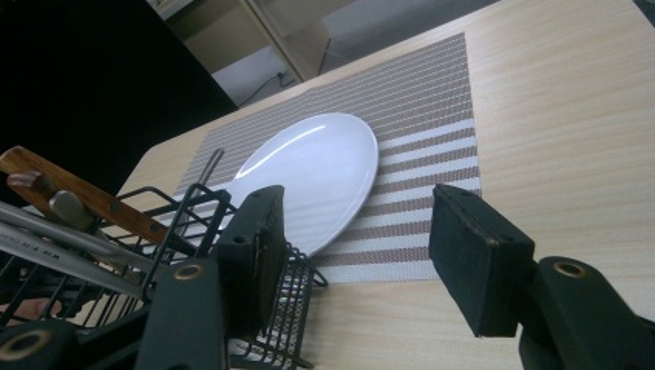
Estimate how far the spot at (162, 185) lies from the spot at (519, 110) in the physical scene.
roughly 53.4 cm
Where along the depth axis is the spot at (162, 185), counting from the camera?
roughly 57.2 cm
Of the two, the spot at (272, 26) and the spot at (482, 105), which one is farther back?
the spot at (272, 26)
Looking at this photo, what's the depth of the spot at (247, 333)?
roughly 7.6 cm
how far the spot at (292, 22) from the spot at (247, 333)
roughly 177.4 cm
